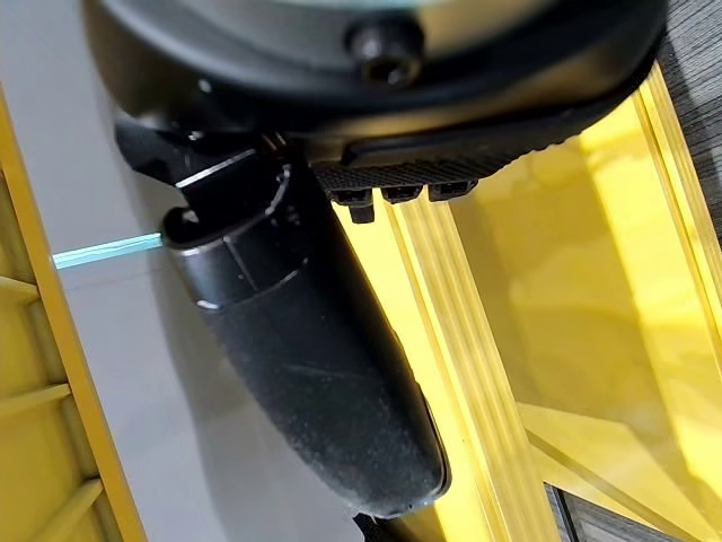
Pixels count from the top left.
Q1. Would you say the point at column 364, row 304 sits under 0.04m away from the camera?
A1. no

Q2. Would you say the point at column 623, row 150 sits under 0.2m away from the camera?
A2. no

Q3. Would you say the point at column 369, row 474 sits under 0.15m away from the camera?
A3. yes

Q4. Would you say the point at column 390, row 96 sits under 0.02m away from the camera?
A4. no

